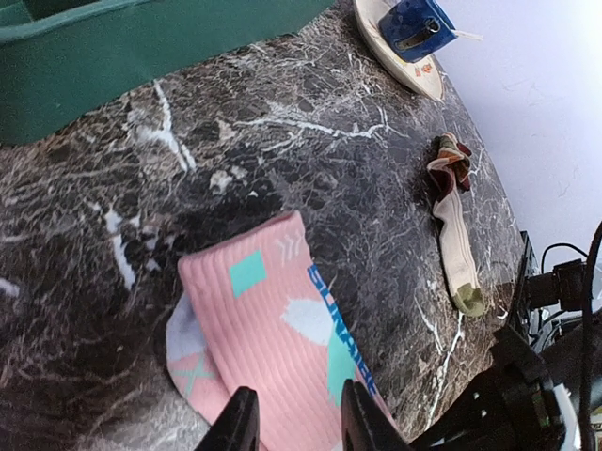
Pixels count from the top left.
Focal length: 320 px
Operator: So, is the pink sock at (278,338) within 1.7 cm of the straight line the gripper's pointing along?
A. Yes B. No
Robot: B
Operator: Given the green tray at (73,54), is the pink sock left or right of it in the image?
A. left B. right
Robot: B
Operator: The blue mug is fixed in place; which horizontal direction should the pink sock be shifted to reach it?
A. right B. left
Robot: A
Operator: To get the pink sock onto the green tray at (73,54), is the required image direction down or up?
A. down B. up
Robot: B
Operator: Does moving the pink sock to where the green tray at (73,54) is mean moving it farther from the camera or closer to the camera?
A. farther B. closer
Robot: B
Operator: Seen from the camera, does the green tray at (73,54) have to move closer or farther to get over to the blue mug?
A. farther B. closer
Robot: A
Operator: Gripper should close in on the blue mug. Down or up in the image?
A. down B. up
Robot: B
